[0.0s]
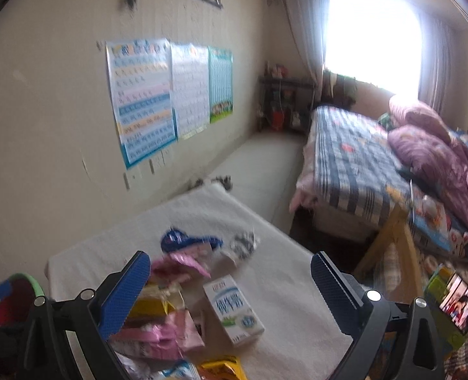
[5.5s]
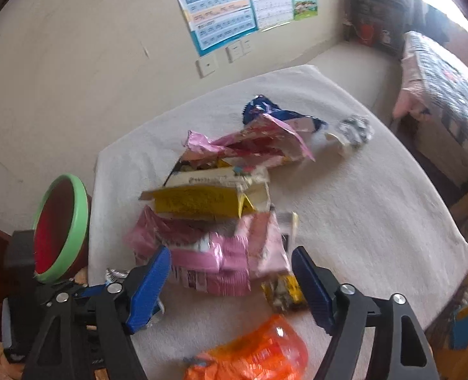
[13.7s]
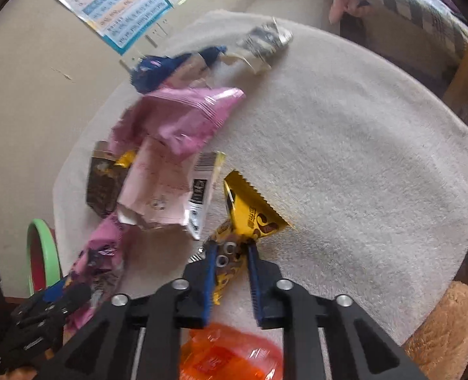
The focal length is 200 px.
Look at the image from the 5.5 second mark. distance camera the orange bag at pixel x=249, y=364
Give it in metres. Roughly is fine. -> 0.12 m
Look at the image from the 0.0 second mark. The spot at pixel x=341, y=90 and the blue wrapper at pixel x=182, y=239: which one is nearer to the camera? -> the blue wrapper at pixel x=182, y=239
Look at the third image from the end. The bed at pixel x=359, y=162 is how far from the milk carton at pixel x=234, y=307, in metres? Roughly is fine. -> 0.69 m
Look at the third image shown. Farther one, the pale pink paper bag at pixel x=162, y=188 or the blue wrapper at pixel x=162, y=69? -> the blue wrapper
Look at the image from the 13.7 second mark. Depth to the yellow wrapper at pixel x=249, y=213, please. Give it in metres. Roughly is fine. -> 0.11 m
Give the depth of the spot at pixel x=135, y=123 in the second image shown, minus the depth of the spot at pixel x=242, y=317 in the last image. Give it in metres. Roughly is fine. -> 0.50 m
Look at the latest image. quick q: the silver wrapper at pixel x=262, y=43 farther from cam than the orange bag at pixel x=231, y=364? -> yep
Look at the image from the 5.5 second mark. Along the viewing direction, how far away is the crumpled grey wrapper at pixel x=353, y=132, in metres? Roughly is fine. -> 0.21 m
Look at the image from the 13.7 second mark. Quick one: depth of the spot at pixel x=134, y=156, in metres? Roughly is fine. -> 0.16 m
